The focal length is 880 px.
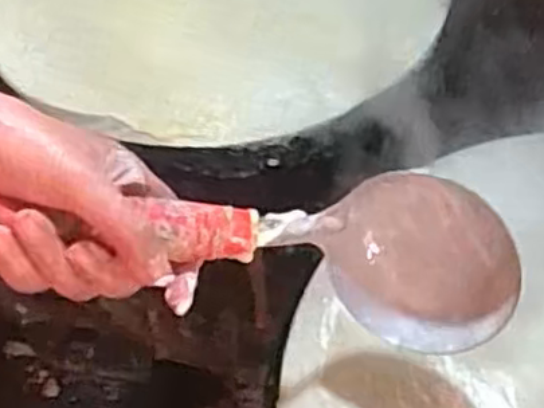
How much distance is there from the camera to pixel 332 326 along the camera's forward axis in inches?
20.16

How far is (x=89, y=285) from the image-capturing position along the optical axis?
381 millimetres

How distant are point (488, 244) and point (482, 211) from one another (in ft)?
0.064

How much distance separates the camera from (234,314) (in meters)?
0.838

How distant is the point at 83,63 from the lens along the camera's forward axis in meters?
0.644

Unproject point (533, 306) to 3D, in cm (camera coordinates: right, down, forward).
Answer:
(15.5, 6.1, 52.7)

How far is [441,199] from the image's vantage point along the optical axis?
427mm

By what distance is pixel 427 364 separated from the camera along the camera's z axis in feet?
1.641

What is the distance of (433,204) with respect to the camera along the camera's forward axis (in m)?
0.432

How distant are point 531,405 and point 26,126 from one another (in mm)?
309

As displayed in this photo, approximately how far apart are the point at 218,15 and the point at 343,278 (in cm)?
28.1

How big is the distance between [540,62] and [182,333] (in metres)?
0.460

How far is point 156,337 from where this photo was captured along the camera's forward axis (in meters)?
0.906

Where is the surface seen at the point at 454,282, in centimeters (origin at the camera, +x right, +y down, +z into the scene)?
(9.4, 4.0, 45.6)

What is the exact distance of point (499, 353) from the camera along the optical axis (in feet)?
1.665

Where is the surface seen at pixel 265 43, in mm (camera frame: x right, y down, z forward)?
(-5, -118, 644)

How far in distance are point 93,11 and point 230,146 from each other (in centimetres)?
17.1

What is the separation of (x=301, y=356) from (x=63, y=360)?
1052mm
